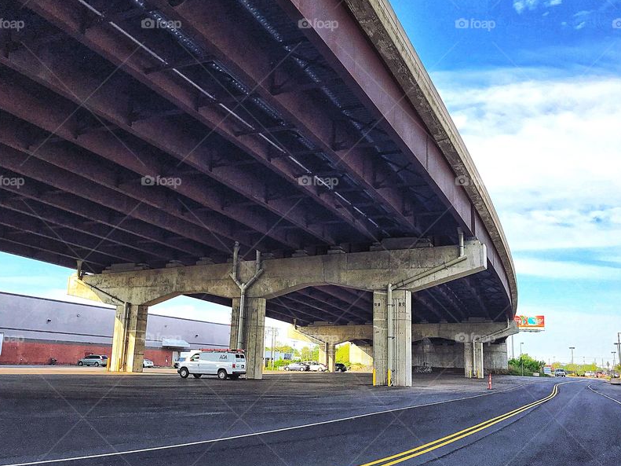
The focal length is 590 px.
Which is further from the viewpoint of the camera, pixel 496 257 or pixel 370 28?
pixel 496 257

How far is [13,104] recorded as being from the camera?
17260mm

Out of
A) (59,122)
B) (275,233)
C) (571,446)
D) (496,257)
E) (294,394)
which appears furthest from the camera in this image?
(496,257)

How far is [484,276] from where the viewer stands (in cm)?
4544

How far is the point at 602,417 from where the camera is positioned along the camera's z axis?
21.8m

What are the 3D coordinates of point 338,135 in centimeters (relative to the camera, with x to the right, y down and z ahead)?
(96, -330, 2013)

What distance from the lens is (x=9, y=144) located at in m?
20.1

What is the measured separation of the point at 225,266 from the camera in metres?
42.1

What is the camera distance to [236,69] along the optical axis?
1433 cm

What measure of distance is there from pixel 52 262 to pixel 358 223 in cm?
2745

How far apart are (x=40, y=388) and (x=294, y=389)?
1327 centimetres

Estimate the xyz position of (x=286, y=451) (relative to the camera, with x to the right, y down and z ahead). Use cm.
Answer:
(-47, 417, 1137)

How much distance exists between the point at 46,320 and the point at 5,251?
24.2 meters

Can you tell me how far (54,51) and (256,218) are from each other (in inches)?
696

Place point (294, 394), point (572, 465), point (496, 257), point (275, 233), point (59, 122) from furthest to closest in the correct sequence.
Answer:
point (496, 257) → point (275, 233) → point (294, 394) → point (59, 122) → point (572, 465)

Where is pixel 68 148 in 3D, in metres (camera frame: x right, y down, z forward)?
(-9.32, -3.27, 22.76)

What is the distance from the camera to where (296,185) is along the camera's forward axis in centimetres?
2434

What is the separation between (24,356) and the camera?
5990 cm

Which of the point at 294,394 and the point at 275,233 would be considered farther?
the point at 275,233

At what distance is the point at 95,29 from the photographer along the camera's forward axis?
1348cm

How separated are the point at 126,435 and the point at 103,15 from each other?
9230 millimetres

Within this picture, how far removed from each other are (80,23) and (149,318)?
224 feet

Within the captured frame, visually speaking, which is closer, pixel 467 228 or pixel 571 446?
pixel 571 446
